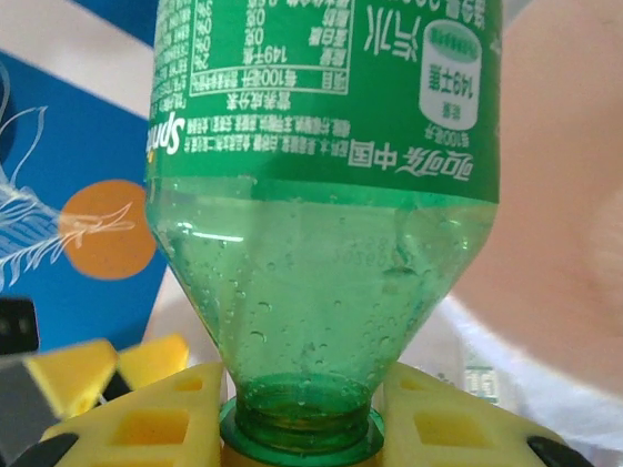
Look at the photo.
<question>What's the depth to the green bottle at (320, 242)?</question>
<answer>about 62 millimeters</answer>
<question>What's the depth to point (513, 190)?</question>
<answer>about 327 millimeters</answer>
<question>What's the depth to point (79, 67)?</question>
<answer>about 619 millimeters</answer>
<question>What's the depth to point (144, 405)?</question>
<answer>about 71 millimeters</answer>
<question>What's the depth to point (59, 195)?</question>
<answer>about 626 millimeters</answer>
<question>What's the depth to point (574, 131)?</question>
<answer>about 342 millimeters</answer>
